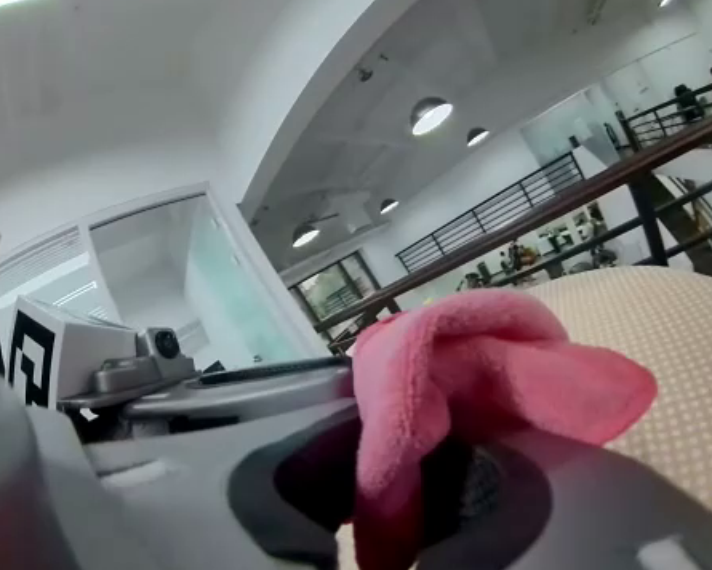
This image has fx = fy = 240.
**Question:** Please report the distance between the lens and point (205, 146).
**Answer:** 201.4 cm

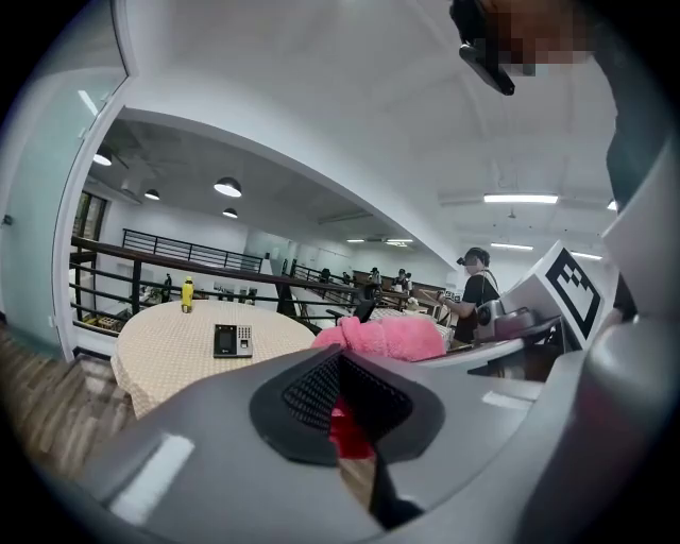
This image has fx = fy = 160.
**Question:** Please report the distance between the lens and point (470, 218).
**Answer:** 447.0 cm

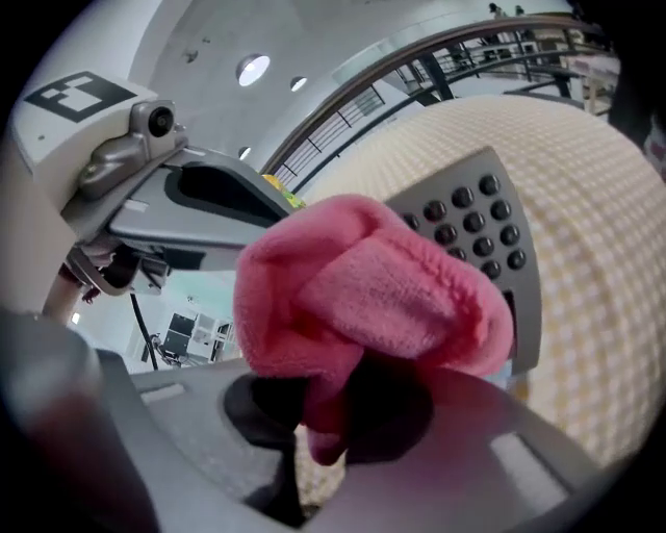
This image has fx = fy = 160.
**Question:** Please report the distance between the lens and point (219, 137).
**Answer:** 350.0 cm

